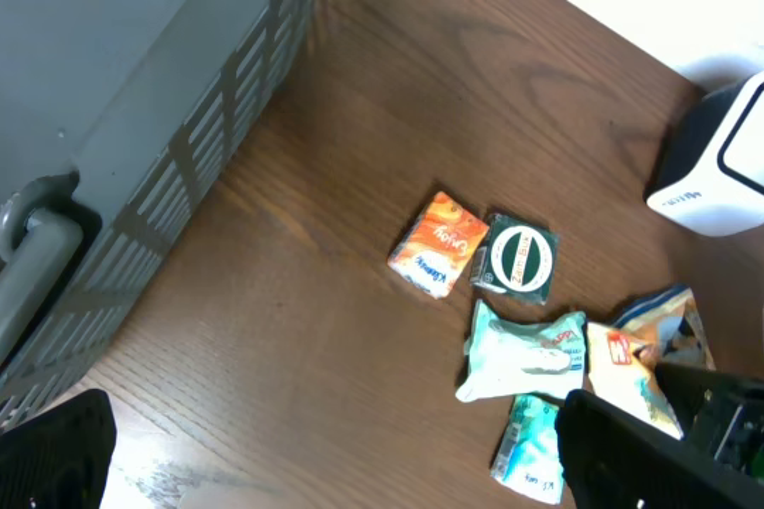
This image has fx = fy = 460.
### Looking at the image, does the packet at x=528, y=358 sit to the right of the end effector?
Yes.

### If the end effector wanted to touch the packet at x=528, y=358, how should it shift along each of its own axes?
Right 157 millimeters, down 163 millimeters and forward 223 millimeters.

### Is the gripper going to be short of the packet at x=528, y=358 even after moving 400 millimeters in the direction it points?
No.

